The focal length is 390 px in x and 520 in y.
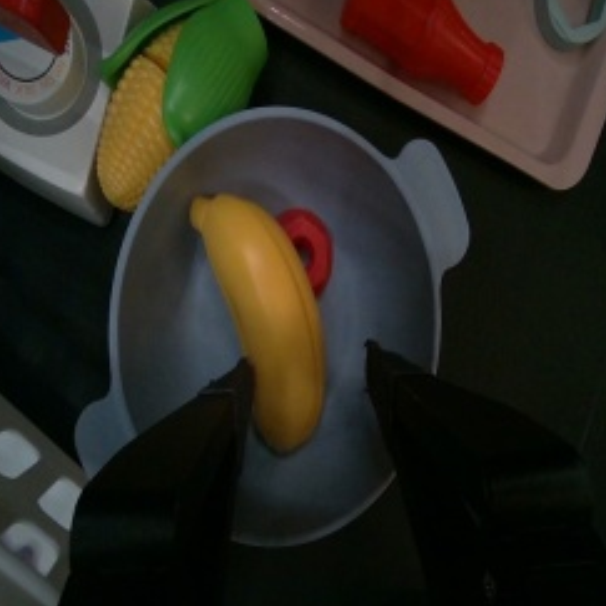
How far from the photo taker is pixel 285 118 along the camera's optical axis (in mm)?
147

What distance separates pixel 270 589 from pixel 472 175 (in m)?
0.199

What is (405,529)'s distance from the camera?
210 mm

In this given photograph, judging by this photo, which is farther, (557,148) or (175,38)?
(557,148)

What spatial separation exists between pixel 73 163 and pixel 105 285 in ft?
0.151

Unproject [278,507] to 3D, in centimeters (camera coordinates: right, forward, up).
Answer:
(-1.0, 15.7, -6.2)

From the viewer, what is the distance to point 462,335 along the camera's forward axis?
8.53 inches

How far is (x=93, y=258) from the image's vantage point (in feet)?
0.612

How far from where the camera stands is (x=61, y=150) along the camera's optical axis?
0.159 metres

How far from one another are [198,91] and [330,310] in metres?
0.093

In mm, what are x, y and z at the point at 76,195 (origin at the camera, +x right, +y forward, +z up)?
(-95, 163, 34)

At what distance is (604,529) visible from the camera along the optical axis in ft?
0.767

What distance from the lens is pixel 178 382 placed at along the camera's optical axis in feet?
0.553

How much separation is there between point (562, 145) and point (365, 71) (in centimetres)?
11.4

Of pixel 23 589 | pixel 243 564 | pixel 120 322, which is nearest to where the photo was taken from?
pixel 23 589

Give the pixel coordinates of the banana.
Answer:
[265,312]

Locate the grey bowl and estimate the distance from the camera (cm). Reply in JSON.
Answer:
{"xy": [390, 278], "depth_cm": 17.7}

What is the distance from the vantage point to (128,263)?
137 mm

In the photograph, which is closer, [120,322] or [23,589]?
[23,589]
